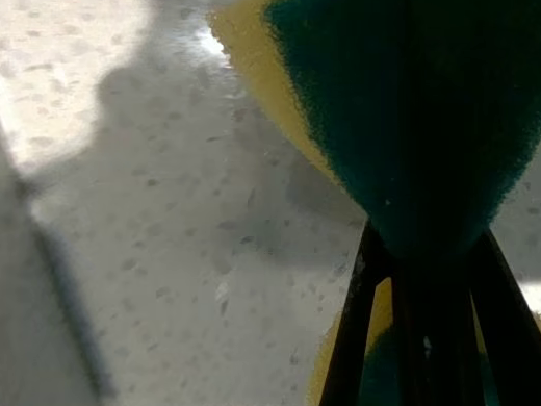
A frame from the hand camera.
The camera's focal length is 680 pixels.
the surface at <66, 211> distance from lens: 0.185 m
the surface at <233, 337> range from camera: 0.192 m
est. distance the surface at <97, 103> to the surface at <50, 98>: 0.011 m
